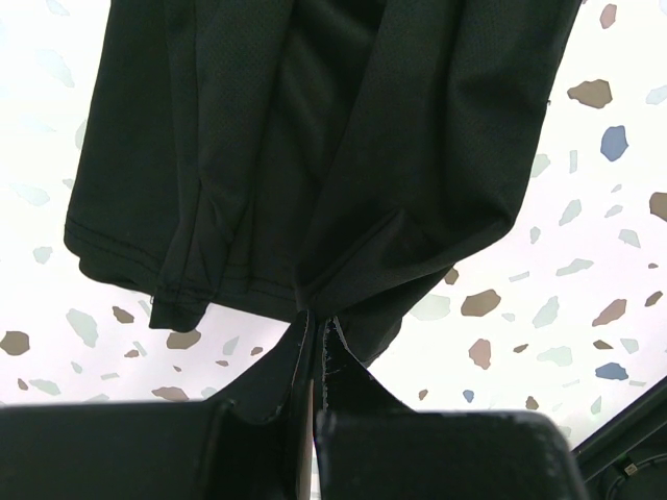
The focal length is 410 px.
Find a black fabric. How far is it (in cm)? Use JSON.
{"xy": [290, 156], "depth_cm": 17.6}
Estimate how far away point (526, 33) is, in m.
0.150
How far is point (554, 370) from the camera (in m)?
0.237
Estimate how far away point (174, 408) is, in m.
0.033
